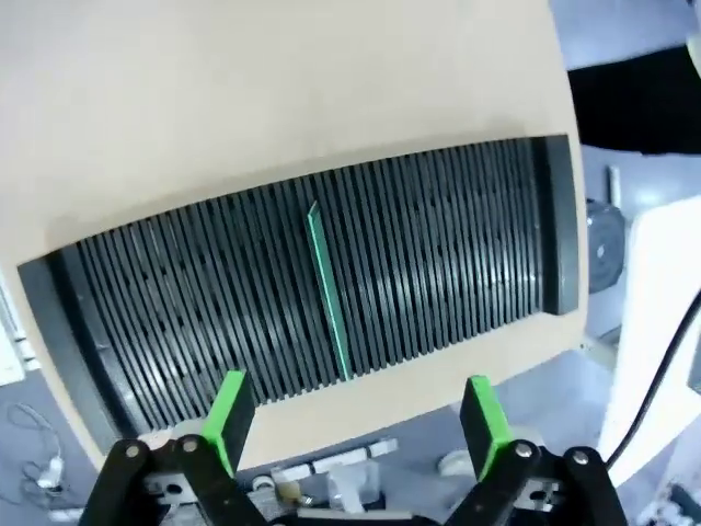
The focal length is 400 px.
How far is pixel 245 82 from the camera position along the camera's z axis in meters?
0.278

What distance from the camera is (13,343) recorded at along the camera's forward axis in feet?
2.843

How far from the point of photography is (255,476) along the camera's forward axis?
4.545ft

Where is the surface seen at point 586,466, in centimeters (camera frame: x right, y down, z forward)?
(6.2, 5.1, 8.1)

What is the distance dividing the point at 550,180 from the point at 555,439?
2166 mm

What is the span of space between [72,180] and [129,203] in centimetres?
5.7

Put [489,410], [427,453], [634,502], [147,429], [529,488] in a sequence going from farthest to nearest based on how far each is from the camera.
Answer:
[634,502] → [427,453] → [147,429] → [489,410] → [529,488]

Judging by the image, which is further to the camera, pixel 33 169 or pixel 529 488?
pixel 33 169

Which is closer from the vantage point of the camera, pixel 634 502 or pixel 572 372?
pixel 572 372

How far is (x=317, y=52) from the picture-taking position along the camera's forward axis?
285 mm

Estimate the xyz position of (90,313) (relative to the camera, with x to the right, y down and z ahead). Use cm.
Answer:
(-20.6, 3.2, 26.3)

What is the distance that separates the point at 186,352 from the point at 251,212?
0.407 feet

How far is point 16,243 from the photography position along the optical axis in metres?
0.251

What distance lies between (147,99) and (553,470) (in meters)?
0.335

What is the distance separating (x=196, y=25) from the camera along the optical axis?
25.4cm

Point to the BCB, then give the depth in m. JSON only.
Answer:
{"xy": [330, 289], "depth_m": 0.310}

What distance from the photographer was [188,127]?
275 mm

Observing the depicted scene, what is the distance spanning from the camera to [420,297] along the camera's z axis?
0.337m
